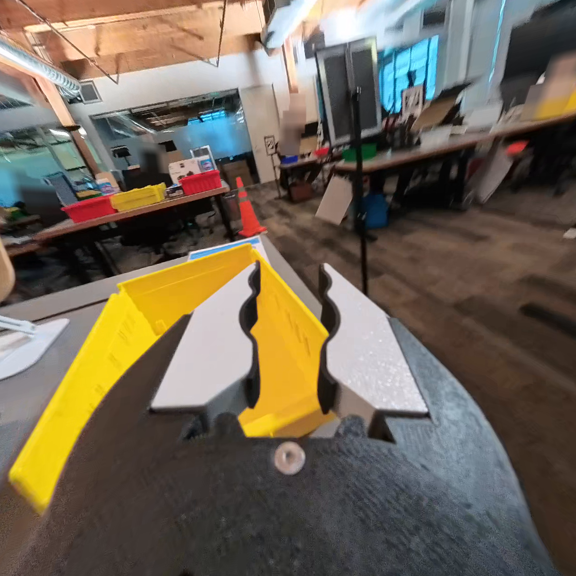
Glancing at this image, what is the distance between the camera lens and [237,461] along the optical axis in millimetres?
50

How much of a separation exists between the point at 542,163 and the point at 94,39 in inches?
286.93

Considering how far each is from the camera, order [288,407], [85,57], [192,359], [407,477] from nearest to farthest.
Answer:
[407,477], [192,359], [288,407], [85,57]

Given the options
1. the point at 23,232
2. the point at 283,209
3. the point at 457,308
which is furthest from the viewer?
the point at 283,209

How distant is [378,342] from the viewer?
0.268 ft

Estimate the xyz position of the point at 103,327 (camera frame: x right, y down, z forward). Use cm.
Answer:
(-21.0, 4.5, 28.5)

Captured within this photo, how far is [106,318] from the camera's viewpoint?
303 mm

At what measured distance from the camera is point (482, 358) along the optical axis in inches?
42.13

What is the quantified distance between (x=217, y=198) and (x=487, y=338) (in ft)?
6.333

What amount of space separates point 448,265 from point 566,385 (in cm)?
98.4

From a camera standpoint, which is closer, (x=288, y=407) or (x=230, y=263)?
(x=288, y=407)

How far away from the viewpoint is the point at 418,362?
0.075 m

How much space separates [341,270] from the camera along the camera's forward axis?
1989 mm

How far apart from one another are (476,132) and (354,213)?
1.322 meters

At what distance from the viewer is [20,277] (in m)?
2.945

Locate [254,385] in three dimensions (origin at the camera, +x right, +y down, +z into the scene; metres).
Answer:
(-0.010, 0.028, 0.073)

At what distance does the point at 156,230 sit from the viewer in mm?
2213

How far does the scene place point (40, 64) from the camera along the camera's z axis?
3898 mm

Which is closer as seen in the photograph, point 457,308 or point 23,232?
point 457,308

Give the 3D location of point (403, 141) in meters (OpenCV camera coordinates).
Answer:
(1.080, -1.372, 2.294)

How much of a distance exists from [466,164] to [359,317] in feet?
10.680

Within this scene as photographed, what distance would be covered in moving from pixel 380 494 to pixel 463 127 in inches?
136.97

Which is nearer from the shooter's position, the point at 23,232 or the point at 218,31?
the point at 23,232
